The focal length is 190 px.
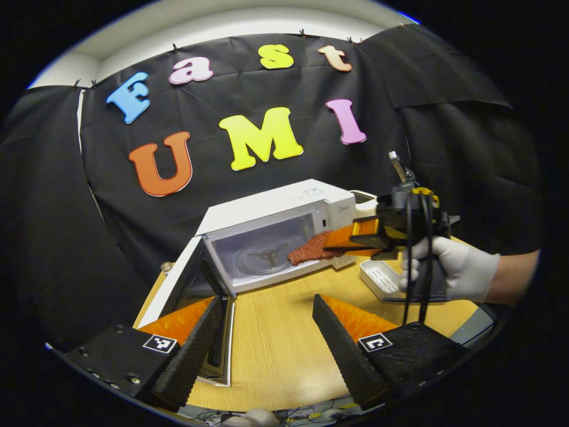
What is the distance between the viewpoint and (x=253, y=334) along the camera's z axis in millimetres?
346

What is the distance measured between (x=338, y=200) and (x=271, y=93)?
713 millimetres

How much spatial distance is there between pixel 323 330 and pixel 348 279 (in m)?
0.400

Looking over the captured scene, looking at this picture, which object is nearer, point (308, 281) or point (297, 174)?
point (308, 281)

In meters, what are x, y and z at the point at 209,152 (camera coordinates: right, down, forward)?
(-0.319, -0.304, 0.732)

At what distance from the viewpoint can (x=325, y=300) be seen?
0.129 m

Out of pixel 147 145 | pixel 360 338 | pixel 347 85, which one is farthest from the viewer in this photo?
pixel 347 85

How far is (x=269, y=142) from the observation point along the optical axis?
2.620 ft

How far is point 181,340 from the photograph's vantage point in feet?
0.229

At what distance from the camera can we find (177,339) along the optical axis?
0.070 m

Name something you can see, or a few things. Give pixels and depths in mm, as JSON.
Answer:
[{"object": "white tray", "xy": [382, 279], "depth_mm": 422}, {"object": "wooden bench", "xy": [278, 338], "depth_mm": 327}, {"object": "microwave", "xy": [272, 231], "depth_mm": 669}]

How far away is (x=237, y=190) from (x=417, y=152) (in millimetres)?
1025

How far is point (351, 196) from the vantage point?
0.430 metres

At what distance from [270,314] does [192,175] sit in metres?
0.678

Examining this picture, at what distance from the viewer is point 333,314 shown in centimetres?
10.7

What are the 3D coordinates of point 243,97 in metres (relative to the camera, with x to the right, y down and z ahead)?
(-0.177, -0.611, 0.708)

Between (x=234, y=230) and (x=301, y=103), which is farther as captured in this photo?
(x=301, y=103)

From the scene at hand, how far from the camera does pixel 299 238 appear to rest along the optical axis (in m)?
0.633
